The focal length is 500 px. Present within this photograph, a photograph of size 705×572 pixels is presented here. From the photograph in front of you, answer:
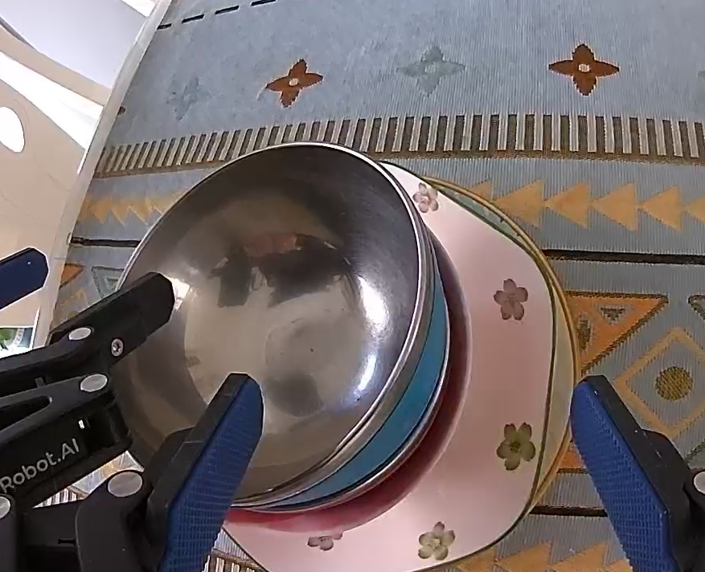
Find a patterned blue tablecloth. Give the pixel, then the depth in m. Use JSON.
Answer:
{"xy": [570, 30], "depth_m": 0.275}

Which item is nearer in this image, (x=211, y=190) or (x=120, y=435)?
(x=120, y=435)

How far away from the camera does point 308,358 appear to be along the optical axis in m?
0.17

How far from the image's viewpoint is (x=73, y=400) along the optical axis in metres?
0.10

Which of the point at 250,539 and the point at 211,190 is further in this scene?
the point at 250,539

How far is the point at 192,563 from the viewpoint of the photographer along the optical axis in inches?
3.01

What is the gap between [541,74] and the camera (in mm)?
273

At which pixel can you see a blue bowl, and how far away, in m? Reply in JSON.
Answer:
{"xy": [409, 423], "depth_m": 0.136}

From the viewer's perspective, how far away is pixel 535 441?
176mm

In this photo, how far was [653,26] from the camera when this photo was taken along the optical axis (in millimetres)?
255

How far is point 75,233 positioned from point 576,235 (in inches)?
14.83

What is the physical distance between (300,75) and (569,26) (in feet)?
0.64

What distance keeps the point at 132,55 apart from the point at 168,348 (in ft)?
1.27

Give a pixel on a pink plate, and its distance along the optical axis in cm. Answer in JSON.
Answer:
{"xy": [506, 391], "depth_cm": 18.9}

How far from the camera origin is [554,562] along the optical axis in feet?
0.65

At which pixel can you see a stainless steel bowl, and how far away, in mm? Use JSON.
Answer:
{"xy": [288, 311], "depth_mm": 174}

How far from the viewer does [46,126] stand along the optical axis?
47.3cm

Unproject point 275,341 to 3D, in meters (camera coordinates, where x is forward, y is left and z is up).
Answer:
(0.172, 0.027, -0.020)

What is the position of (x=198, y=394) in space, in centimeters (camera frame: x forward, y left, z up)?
(17.0, 5.6, -3.9)

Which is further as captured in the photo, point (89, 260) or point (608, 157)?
point (89, 260)

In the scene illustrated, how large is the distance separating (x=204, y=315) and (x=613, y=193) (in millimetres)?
213

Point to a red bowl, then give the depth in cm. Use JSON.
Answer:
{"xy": [461, 327], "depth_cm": 15.7}
